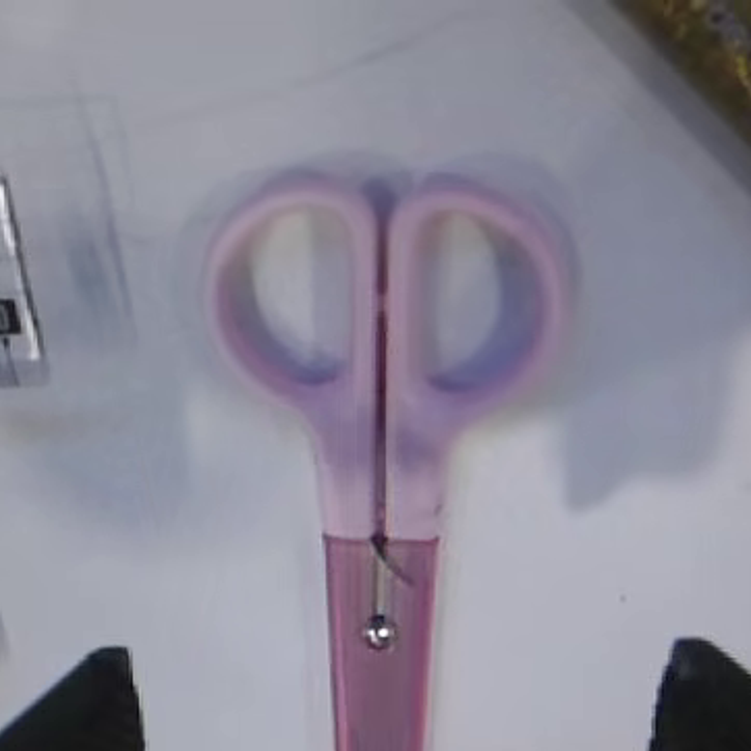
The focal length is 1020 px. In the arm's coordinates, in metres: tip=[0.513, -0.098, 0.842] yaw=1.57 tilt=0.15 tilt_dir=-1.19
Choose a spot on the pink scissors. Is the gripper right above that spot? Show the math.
Pink scissors: pixel (382, 521)
Where the gripper would land: (424, 497)
Offset right in the picture ≈ -0.007 m
Offset up in the picture ≈ -0.004 m
Picture right, in the arm's axes = (cos(yaw), sin(yaw)) = (cos(1.57), sin(1.57)) = (0.001, 1.000)
Picture up, in the arm's axes = (-sin(yaw), cos(yaw)) = (-1.000, 0.001)
Move = offset right × picture right + offset up × picture up = -0.007 × (0.001, 1.000) + (-0.004) × (-1.000, 0.001) = (0.004, -0.007) m
Goal = tip + move = (0.513, -0.098) + (0.004, -0.007) = (0.517, -0.105) m
Distance to move = √(0.004² + (-0.007)²) = 0.008 m
Lined up (within 0.02 m)? 0.008 < 0.02, so yes
